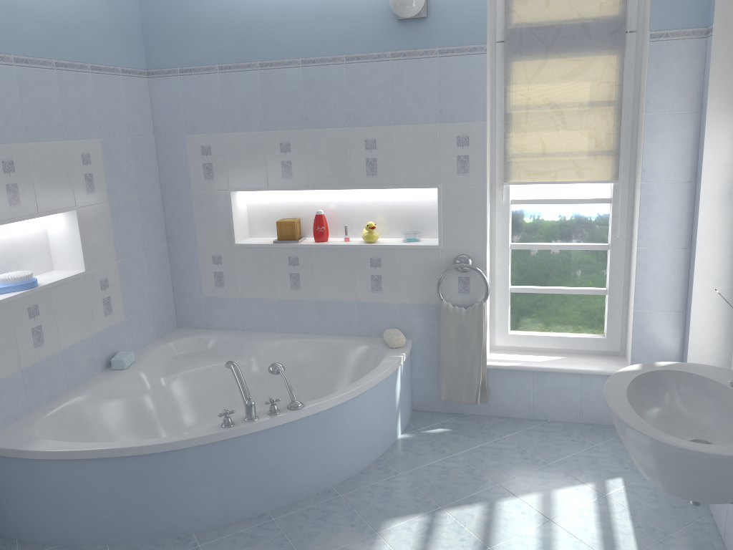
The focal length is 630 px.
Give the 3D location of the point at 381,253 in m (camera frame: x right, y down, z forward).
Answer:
(0.09, -0.12, 3.63)

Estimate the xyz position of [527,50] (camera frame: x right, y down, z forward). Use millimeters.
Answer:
(843, -1178, 3332)

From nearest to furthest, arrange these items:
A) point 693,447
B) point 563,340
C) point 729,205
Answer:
1. point 693,447
2. point 729,205
3. point 563,340

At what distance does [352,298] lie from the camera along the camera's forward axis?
3743 millimetres

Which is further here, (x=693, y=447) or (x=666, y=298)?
(x=666, y=298)

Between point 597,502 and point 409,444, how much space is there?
3.25 ft

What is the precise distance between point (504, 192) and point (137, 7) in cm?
235

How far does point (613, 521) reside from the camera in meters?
2.69

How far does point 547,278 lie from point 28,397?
2.73 metres

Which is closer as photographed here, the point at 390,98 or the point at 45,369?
the point at 45,369

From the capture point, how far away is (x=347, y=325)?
379 centimetres

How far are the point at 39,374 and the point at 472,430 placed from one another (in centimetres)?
223

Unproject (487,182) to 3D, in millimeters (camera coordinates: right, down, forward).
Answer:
(654, -496, 3421)

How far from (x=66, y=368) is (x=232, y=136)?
5.11ft

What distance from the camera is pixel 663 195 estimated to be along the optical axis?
3.17m

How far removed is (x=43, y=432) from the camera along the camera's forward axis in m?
2.85

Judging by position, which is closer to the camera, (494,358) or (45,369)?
(45,369)

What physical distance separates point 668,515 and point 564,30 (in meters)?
2.36

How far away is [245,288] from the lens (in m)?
3.92

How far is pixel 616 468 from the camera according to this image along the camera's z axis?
309 centimetres

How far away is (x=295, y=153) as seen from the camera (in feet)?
11.9

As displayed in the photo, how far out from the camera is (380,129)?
3465 millimetres

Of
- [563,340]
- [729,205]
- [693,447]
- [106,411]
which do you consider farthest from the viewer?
[563,340]
